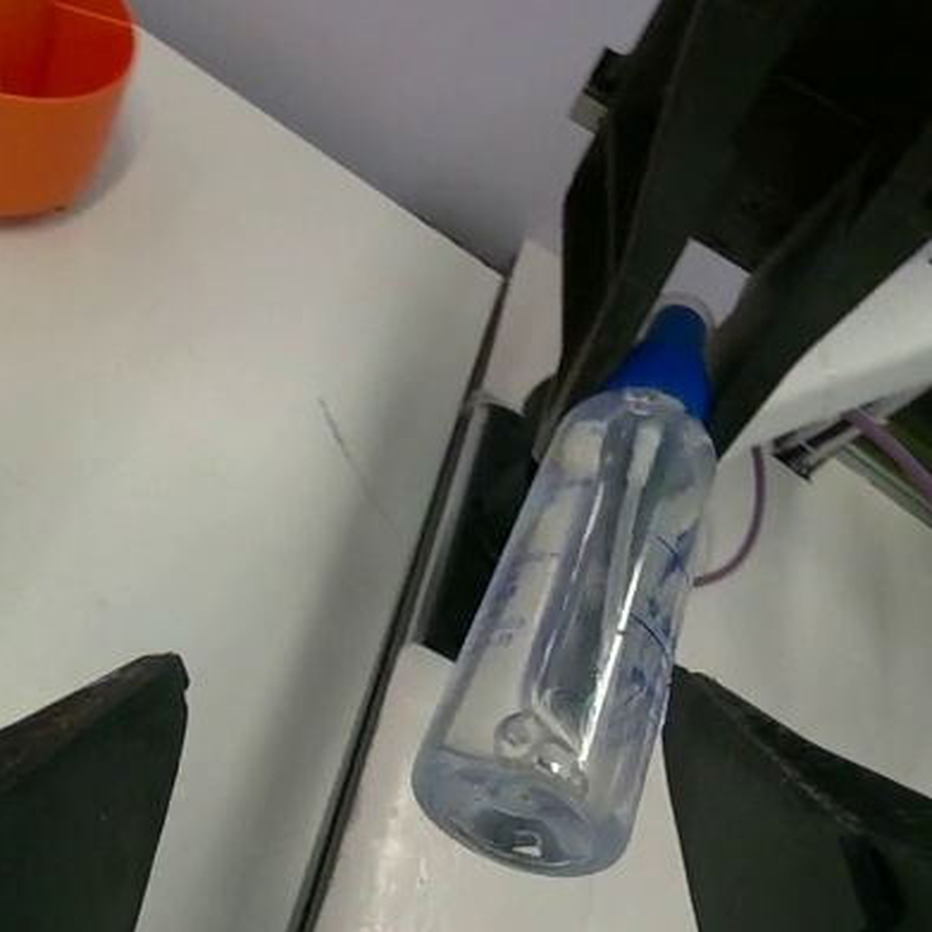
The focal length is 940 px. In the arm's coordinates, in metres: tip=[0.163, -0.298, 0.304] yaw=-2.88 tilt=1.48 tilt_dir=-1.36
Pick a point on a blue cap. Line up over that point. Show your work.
Blue cap: at (663, 363)
Spot straight below the gripper: (417, 685)
Offset right in the image ≈ 0.042 m
Offset up in the image ≈ 0.075 m
Image right, in the arm's axes = (cos(yaw), sin(yaw)) = (cos(-2.88), sin(-2.88)) = (-0.966, -0.259)
Image up, in the arm's axes = (-sin(yaw), cos(yaw)) = (0.259, -0.966)
Move = offset right × image right + offset up × image up = 0.042 × (-0.966, -0.259) + 0.075 × (0.259, -0.966) = (-0.021, -0.083) m
New position = tip + move = (0.163, -0.298) + (-0.021, -0.083) = (0.142, -0.381) m
Length of the move = √((-0.021)² + (-0.083)²) = 0.086 m
Lined up before moving (within 0.02 m)? 0.086 ≥ 0.02, so no
